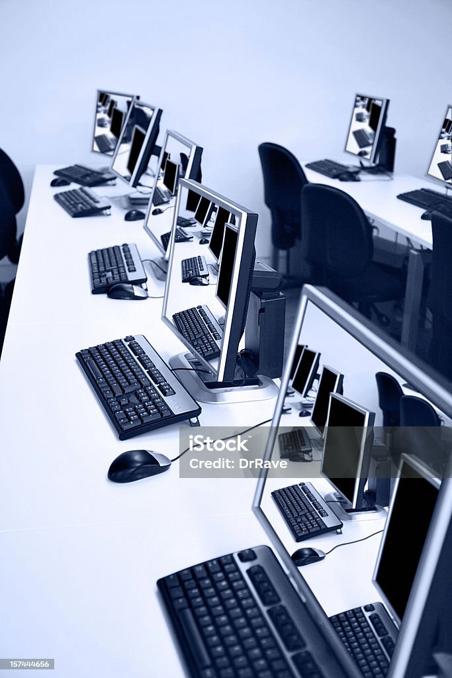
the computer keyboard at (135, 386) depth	1.80 m
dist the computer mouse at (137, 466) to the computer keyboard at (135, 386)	0.24 m
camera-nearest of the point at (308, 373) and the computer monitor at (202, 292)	The point at (308, 373)
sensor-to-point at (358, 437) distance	1.24 m
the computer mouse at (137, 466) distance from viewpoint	1.60 m
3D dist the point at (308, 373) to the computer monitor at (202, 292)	0.49 m
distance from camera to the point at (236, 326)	1.68 m
